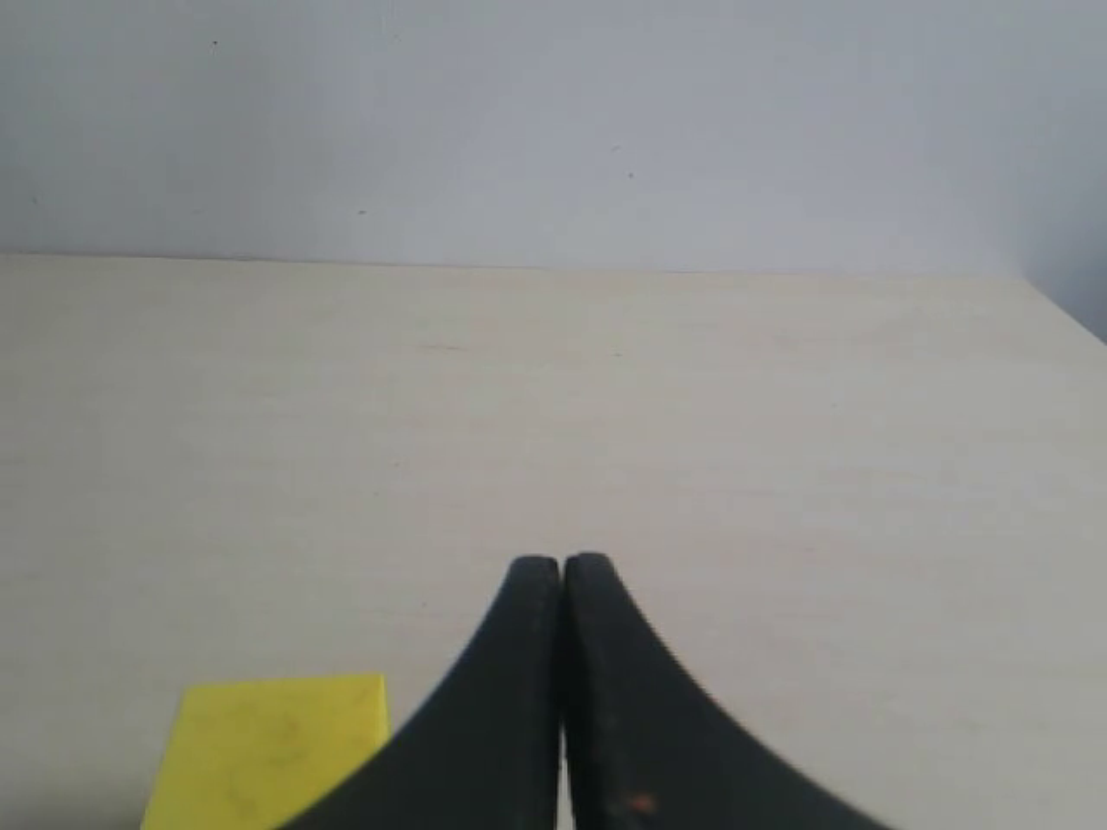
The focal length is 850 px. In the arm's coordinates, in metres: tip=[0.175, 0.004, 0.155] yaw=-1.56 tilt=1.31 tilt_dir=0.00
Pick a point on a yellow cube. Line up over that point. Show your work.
Yellow cube: at (268, 754)
Going straight down, the gripper lands: below the picture
Error right in the picture ≈ -0.066 m
Error up in the picture ≈ 0.042 m
Picture right, in the arm's axes = (cos(yaw), sin(yaw)) = (cos(-1.56), sin(-1.56)) = (0.011, -1.000)
Picture up, in the arm's axes = (-sin(yaw), cos(yaw)) = (1.000, 0.011)
Move = error right · picture right + error up · picture up = -0.066 · (0.011, -1.000) + 0.042 · (1.000, 0.011) = (0.041, 0.066) m
Target = tip + move = (0.175, 0.004) + (0.041, 0.066) = (0.216, 0.070) m
Length of the move = √(0.041² + 0.066²) = 0.078 m
Lined up before moving (within 0.02 m)? 0.078 ≥ 0.02, so no
